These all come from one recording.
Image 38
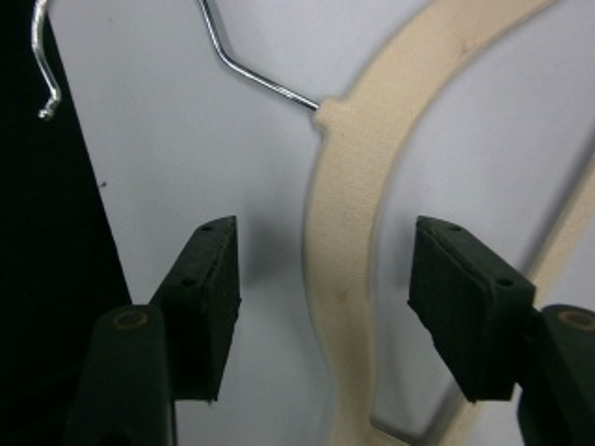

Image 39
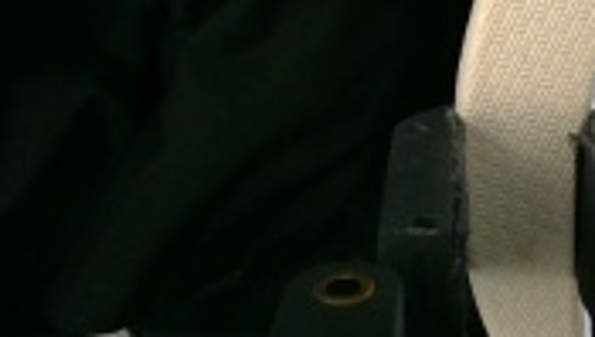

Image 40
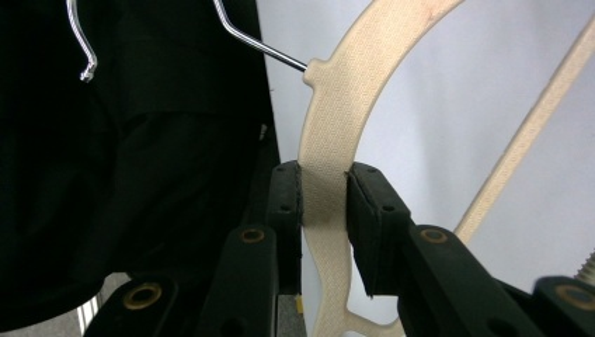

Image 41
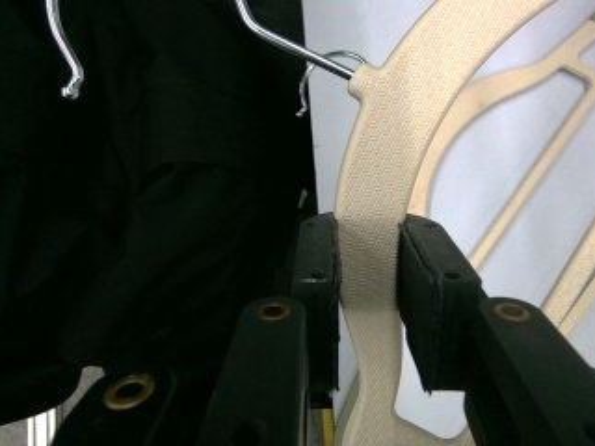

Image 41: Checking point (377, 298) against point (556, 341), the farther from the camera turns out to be point (377, 298).
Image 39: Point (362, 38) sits 27.4 centimetres from the camera.
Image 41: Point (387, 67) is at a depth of 8.2 centimetres.
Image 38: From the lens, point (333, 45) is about 10.3 centimetres away.
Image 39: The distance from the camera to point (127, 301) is 30.2 centimetres.
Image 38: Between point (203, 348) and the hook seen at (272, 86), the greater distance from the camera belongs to the hook seen at (272, 86).
